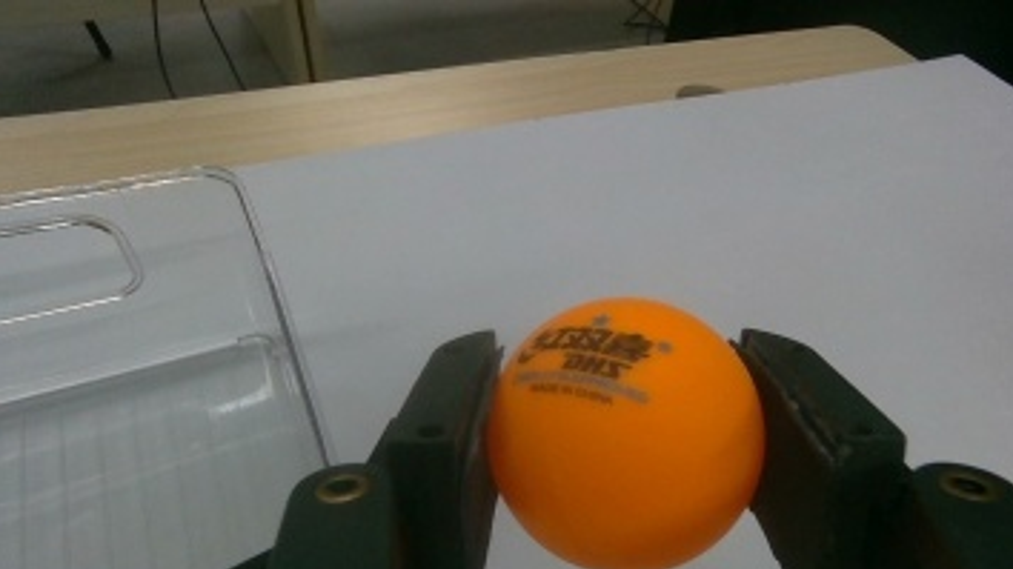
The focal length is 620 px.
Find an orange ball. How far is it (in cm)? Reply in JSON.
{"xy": [628, 421], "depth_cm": 6.8}
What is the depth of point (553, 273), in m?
0.286
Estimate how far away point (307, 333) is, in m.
0.244
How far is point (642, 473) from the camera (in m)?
0.069
